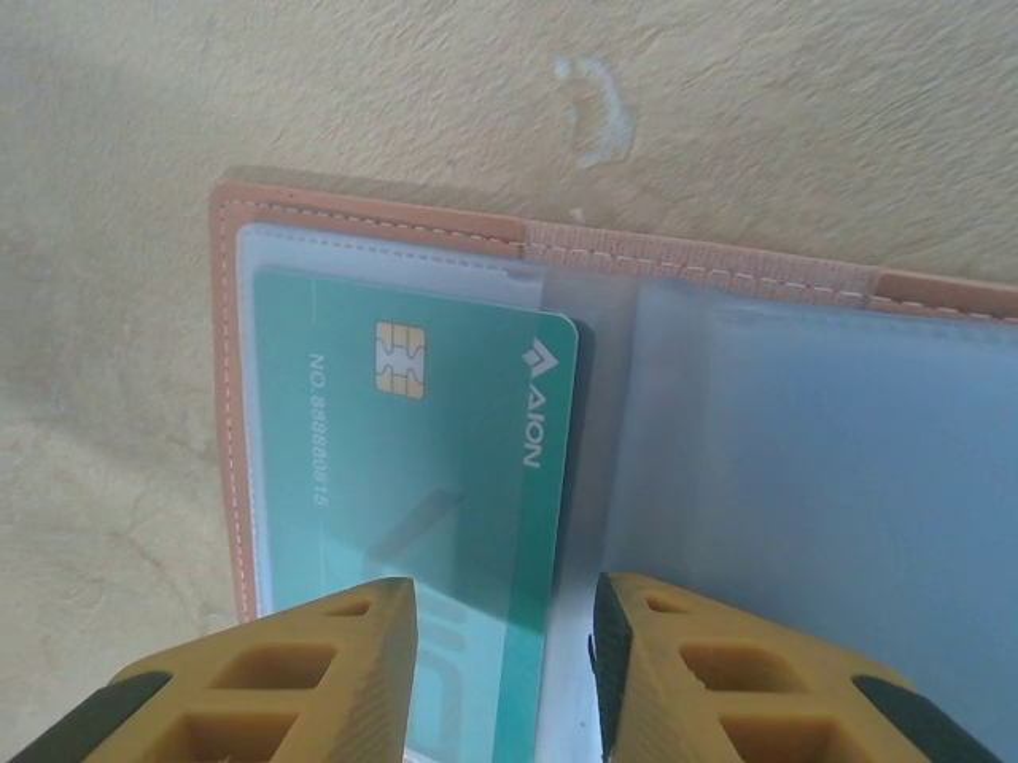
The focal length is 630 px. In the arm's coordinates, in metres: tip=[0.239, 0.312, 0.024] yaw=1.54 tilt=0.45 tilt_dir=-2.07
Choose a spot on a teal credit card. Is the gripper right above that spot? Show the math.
Teal credit card: pixel (414, 461)
Going straight down, the gripper lands at: (525, 582)
Error right in the image: about -0.019 m
Error up in the image: about 0.017 m
Image right, in the arm's axes = (cos(yaw), sin(yaw)) = (cos(1.54), sin(1.54)) = (0.031, 1.000)
Image up, in the arm's axes = (-sin(yaw), cos(yaw)) = (-1.000, 0.031)
Move = error right * image right + error up * image up = -0.019 * (0.031, 1.000) + 0.017 * (-1.000, 0.031) = (-0.018, -0.018) m
Goal = tip + move = (0.239, 0.312) + (-0.018, -0.018) = (0.221, 0.294) m
Length of the move = sqrt((-0.018)^2 + (-0.018)^2) = 0.025 m
Lined up (within 0.02 m)? 0.025 >= 0.02, so no
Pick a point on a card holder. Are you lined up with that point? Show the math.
Card holder: pixel (382, 215)
Going straight down, the gripper lands at: (525, 582)
Error right in the image: about -0.027 m
Error up in the image: about 0.056 m
Image right, in the arm's axes = (cos(yaw), sin(yaw)) = (cos(1.54), sin(1.54)) = (0.031, 1.000)
Image up, in the arm's axes = (-sin(yaw), cos(yaw)) = (-1.000, 0.031)
Move = error right * image right + error up * image up = -0.027 * (0.031, 1.000) + 0.056 * (-1.000, 0.031) = (-0.057, -0.025) m
Goal = tip + move = (0.239, 0.312) + (-0.057, -0.025) = (0.182, 0.287) m
Length of the move = sqrt((-0.057)^2 + (-0.025)^2) = 0.062 m
Lined up (within 0.02 m)? 0.062 >= 0.02, so no
